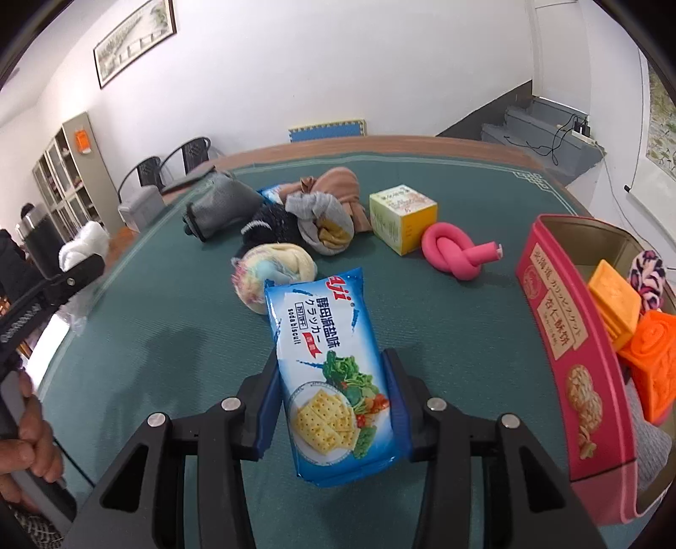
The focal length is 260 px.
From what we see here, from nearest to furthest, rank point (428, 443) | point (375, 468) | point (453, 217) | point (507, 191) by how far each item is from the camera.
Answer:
1. point (428, 443)
2. point (375, 468)
3. point (453, 217)
4. point (507, 191)

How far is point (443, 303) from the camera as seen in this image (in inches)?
7.49

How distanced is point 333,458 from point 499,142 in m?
1.918

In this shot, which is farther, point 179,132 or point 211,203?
point 179,132

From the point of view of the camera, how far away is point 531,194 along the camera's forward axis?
0.999 feet

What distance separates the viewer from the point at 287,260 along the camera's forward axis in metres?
0.180

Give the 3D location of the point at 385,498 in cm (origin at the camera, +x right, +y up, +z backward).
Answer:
(2.8, -11.3, -10.3)

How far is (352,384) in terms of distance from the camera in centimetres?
9.5

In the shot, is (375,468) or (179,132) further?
(179,132)

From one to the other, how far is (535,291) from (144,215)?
606mm

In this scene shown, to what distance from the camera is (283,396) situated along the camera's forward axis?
0.094 m

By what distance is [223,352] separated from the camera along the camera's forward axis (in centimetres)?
18.7

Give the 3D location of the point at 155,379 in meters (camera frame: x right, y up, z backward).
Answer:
(-0.152, -0.078, -0.174)

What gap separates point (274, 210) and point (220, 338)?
125 millimetres

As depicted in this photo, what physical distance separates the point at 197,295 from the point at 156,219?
1.052 feet

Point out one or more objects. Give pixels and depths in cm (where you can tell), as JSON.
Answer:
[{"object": "green worktop", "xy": [444, 321], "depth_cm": 17.9}, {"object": "red tin", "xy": [558, 334]}, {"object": "yarn ball", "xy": [275, 273], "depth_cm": 17.4}, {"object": "blue cracker packet", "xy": [334, 372], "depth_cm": 9.8}]

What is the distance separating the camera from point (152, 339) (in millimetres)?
206

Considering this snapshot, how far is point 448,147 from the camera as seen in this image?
0.477 metres
